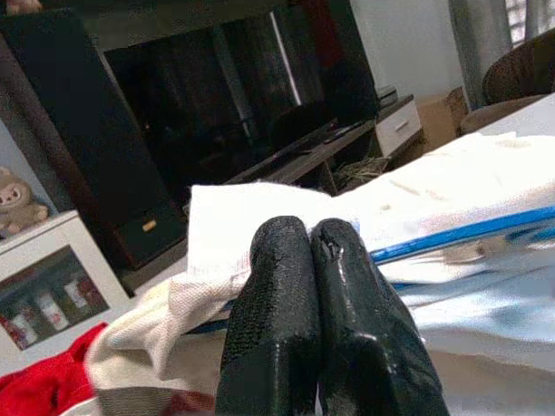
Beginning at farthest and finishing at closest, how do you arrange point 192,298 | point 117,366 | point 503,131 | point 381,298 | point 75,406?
point 503,131, point 75,406, point 117,366, point 192,298, point 381,298

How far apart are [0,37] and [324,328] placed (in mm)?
1326

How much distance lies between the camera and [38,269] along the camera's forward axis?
1.019 meters

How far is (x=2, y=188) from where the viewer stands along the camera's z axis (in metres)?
1.177

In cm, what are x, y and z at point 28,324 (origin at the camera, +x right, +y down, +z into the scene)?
(-69.4, 32.4, 102.2)

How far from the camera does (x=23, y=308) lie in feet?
3.341

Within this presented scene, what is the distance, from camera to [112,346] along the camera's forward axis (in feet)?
0.494

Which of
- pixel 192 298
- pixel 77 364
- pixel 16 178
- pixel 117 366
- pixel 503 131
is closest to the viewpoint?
pixel 192 298

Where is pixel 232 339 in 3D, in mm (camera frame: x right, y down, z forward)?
(-7, 22, 61)

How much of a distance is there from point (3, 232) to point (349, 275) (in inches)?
55.58

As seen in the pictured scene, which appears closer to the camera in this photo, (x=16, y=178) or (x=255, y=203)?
(x=255, y=203)

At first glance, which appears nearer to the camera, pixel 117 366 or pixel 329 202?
pixel 329 202

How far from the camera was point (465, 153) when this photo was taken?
75.0 centimetres

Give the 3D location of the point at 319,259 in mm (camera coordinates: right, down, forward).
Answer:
(9, 11, 76)

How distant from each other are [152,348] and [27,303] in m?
1.132

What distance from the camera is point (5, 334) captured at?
0.957 meters

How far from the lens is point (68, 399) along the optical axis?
0.431 metres

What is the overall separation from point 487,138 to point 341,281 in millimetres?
851

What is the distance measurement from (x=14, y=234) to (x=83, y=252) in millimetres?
282

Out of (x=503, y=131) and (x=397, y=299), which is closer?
(x=397, y=299)

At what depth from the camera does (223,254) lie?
0.345ft

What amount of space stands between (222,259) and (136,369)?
0.080 meters

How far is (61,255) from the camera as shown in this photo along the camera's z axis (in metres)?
1.053
